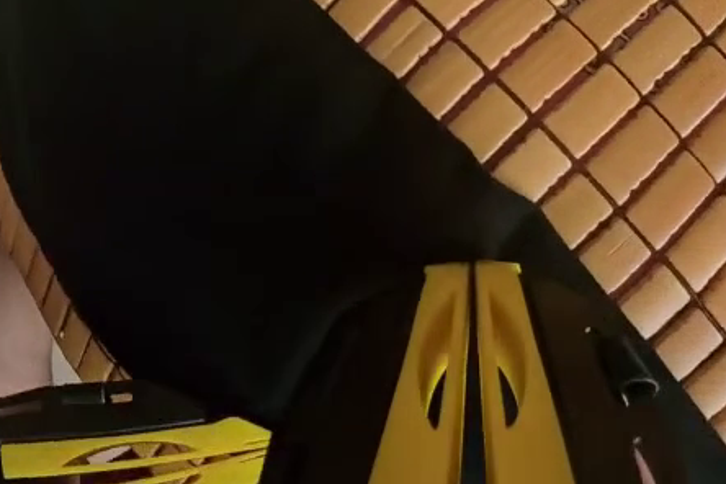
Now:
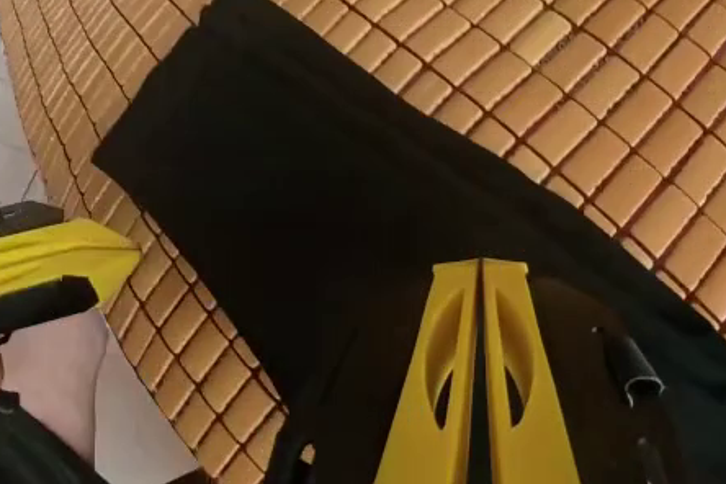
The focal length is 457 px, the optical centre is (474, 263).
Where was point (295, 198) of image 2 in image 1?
[230, 178]
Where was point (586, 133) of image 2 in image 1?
[623, 113]
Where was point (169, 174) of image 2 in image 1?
[84, 136]
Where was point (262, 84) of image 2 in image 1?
[187, 16]
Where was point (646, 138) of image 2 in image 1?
[701, 127]
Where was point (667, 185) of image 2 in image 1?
[719, 195]
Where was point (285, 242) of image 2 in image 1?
[222, 235]
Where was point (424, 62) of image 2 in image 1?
out of view
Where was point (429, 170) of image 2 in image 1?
[405, 151]
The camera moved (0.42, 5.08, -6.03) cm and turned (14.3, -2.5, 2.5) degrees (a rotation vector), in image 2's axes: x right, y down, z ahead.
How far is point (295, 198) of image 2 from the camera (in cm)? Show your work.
In image 1: (230, 178)
Lens distortion: too large to triangulate
Estimated depth ~ 24.9 cm
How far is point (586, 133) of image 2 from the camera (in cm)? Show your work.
In image 1: (623, 113)
Lens distortion: too large to triangulate
Estimated depth ~ 23.5 cm
